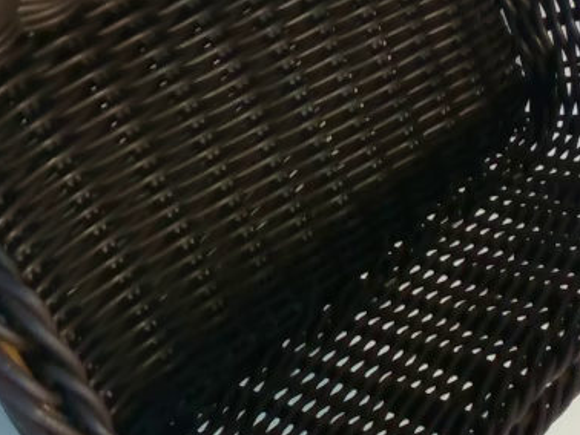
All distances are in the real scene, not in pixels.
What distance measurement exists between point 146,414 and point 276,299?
5.6 cm

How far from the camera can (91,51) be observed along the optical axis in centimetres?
21.9

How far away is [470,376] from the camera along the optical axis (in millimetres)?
234

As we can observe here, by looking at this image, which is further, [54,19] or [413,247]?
[413,247]

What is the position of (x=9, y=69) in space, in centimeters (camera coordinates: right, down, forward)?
(-7.2, -3.8, 20.5)

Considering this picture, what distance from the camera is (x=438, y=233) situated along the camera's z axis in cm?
29.2

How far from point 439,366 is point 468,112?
0.11 m

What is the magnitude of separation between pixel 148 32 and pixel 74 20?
2.2 cm

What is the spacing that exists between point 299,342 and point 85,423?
0.396ft

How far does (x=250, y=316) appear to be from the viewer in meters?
0.26

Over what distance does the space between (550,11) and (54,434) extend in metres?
0.24

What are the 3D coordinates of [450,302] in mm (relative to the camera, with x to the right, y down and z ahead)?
(53, 28, 264)

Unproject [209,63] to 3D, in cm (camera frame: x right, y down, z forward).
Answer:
(-2.4, -4.6, 24.2)

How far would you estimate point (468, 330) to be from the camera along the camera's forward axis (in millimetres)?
250

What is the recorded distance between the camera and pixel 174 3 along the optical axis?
0.762ft

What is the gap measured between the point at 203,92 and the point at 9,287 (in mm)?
111

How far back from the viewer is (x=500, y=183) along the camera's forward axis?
303 mm

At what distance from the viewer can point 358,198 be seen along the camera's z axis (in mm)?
281

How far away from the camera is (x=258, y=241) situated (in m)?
0.26
